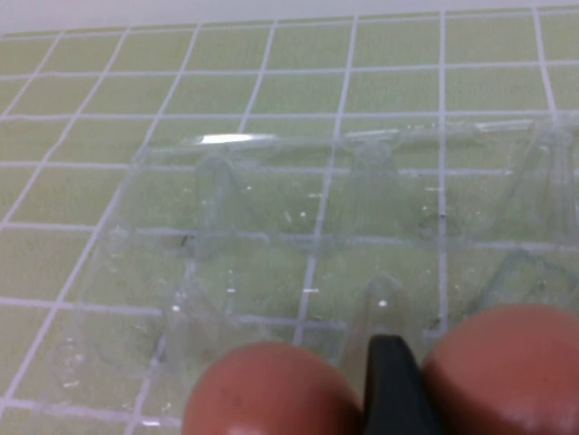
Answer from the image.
### Who's farther from the camera here, the surface at (276, 35) or the surface at (95, 283)?
The surface at (276, 35).

### What's the depth of the surface at (60, 149) in this frame? Round it.
28 centimetres.

### How far away from the viewer does the surface at (38, 193) sit? Round it.
26 centimetres.

### Would the surface at (20, 268) be more than 50 centimetres from the camera in this shot? True or false?
False.

### For the log: distance between the surface at (38, 193) and the surface at (95, 283)? Round it.
7 centimetres.

### distance camera the surface at (505, 163)
Round it.
23 centimetres.

### How far away from the viewer does the surface at (47, 191) sit? Round it.
26 centimetres.

